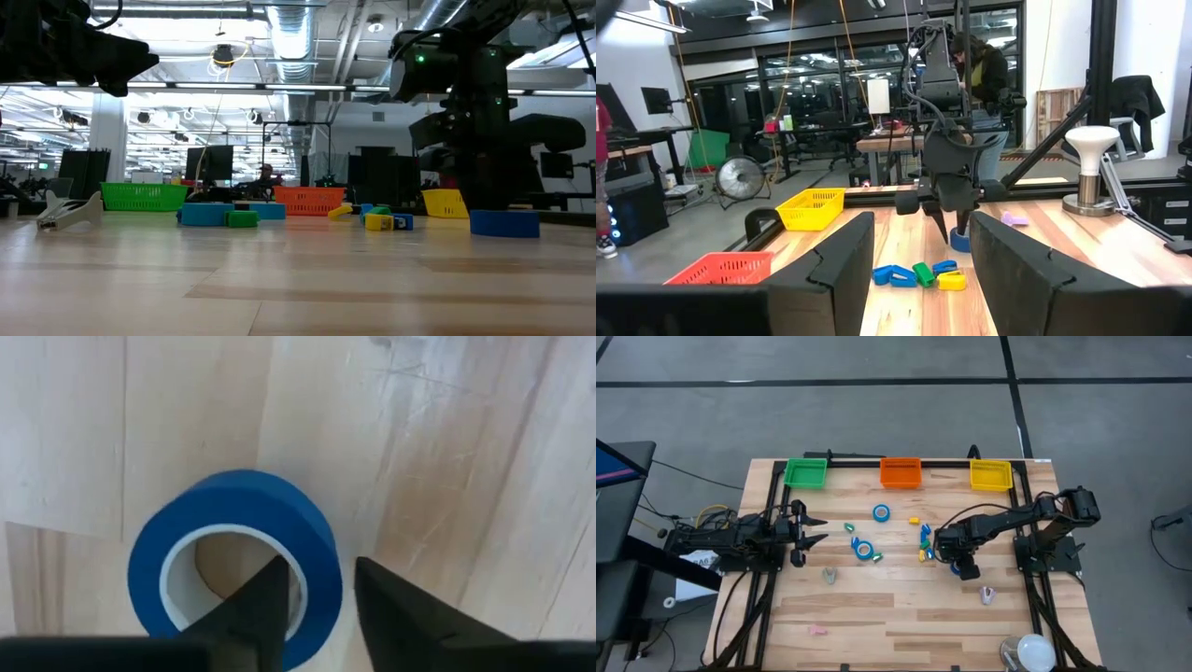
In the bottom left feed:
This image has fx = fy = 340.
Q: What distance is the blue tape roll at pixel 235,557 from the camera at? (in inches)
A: ~4.6 inches
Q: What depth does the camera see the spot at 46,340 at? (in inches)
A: ~4.0 inches
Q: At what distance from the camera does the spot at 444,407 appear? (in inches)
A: ~4.0 inches
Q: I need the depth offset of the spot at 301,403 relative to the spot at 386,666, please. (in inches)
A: ~0.9 inches
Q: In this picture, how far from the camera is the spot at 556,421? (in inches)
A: ~4.0 inches
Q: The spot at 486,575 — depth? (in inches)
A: ~4.5 inches
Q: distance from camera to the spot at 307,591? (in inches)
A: ~3.5 inches
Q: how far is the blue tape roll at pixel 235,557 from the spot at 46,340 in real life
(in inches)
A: ~3.5 inches
